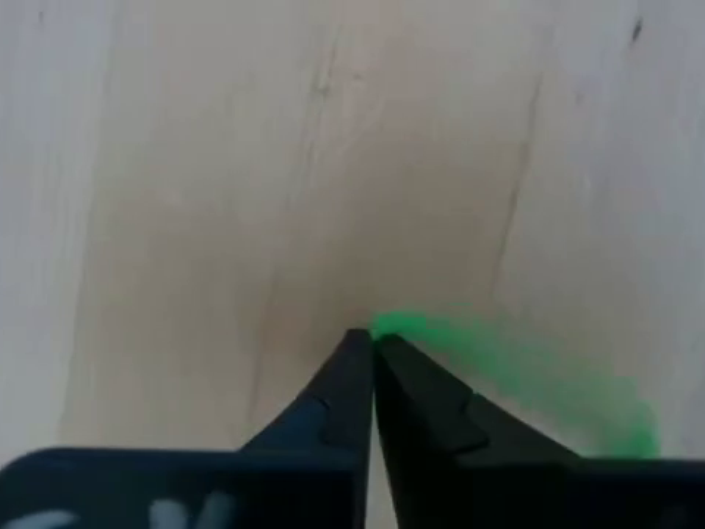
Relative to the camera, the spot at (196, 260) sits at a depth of ten centimetres.
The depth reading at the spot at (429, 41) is nine centimetres.
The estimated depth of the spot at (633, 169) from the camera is ten centimetres.
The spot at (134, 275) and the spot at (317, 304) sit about four centimetres from each other.
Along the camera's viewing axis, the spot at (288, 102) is ten centimetres out.
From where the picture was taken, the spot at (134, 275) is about ten centimetres away.
